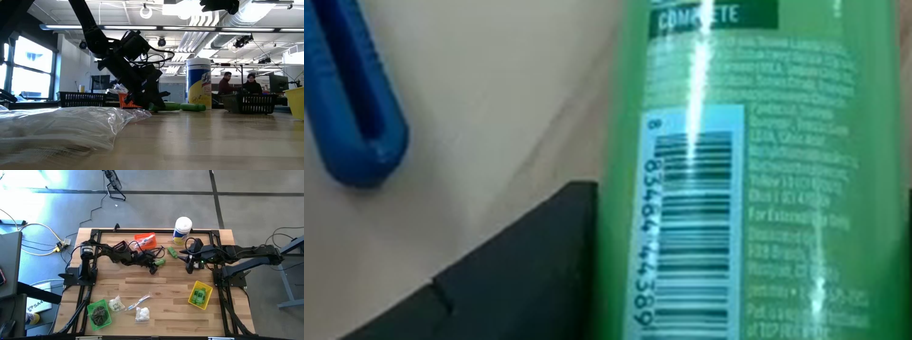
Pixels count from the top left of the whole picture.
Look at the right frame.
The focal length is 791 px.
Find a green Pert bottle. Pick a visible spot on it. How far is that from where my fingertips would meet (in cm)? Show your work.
Where the fingertips would meet: at (744, 238), depth ≈ 11.0 cm
Green Pert bottle: at (752, 120), depth ≈ 8.7 cm
Forward = object depth - fingertip depth = 8.7 - 11.0 = -2.3 cm
Right of the fingertips ≈ -0.1 cm
Down from the fingertips ≈ -1.7 cm
Total distance = sqrt(forward^2 + right^2 + down^2) = sqrt((-2.3)^2 + (-0.1)^2 + (-1.7)^2) = 2.9 cm
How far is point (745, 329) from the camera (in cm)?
7.9
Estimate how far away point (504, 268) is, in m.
0.079
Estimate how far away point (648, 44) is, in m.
0.095
